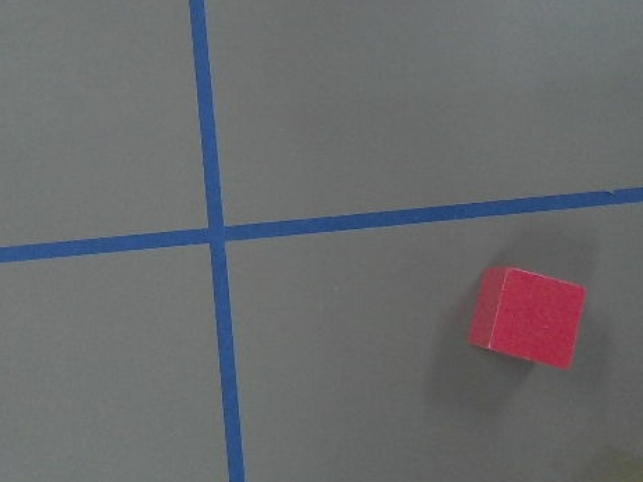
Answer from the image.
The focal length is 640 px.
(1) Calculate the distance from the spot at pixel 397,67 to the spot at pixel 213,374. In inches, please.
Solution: About 9.4 in.
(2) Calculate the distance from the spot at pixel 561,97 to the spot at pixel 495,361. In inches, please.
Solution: About 7.3 in.
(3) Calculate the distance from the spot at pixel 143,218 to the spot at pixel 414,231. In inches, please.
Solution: About 7.0 in.
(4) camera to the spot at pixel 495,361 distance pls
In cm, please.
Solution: About 42.9 cm.
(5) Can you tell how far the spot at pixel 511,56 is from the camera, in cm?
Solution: About 43.8 cm.
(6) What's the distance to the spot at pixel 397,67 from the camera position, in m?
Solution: About 0.434 m.
